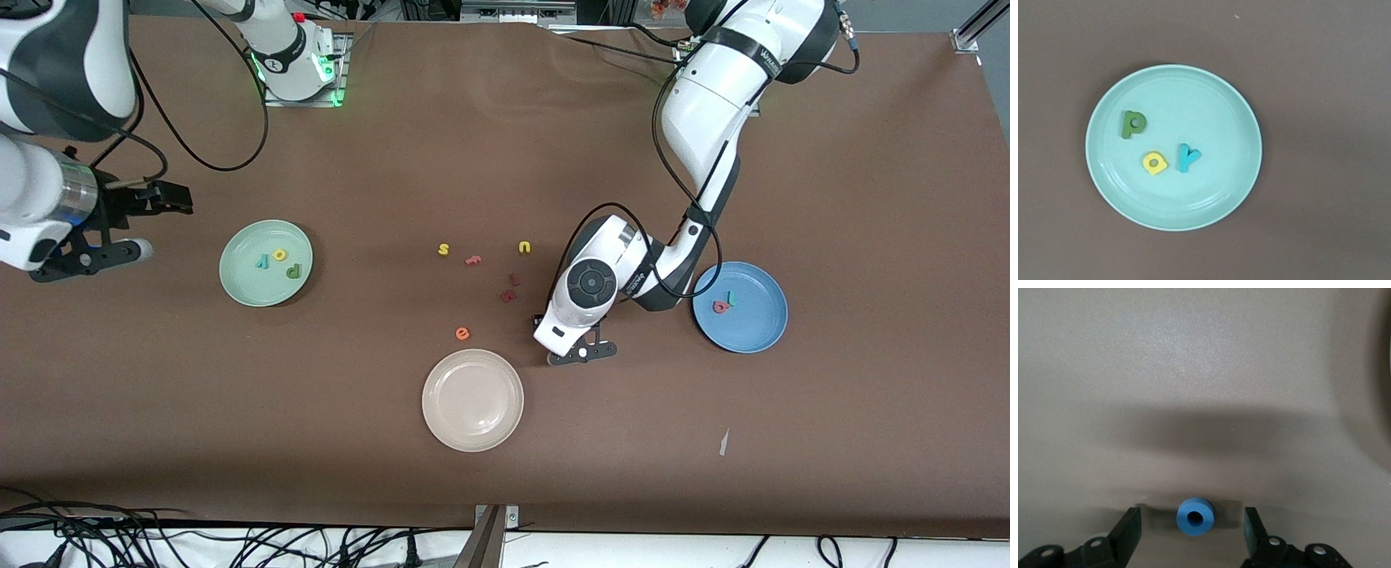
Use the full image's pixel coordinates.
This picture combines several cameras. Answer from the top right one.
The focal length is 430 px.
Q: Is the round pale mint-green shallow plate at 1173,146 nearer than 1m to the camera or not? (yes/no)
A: Yes
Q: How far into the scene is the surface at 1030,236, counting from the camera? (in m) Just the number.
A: 0.542
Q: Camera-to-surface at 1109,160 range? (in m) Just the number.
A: 0.502
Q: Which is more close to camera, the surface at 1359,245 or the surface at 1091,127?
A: surface at 1091,127
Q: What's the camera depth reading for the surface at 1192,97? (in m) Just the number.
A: 0.484
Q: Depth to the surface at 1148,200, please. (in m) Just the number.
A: 0.522
